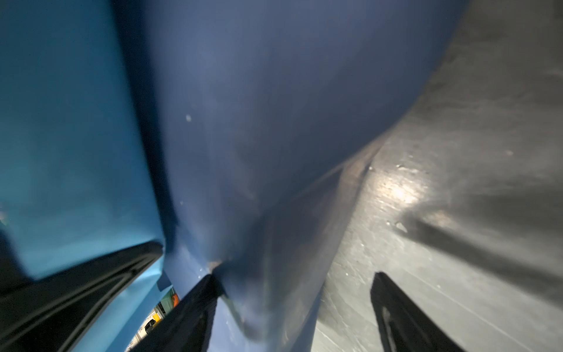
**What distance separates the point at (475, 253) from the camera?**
8.9 centimetres

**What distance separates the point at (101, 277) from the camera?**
7.0 centimetres

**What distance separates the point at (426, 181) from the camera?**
9.0 centimetres

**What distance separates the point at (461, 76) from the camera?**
7.1 centimetres

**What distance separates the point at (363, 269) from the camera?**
13.3 centimetres

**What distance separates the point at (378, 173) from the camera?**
10.3 centimetres

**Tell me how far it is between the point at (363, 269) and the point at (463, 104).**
10.6 centimetres

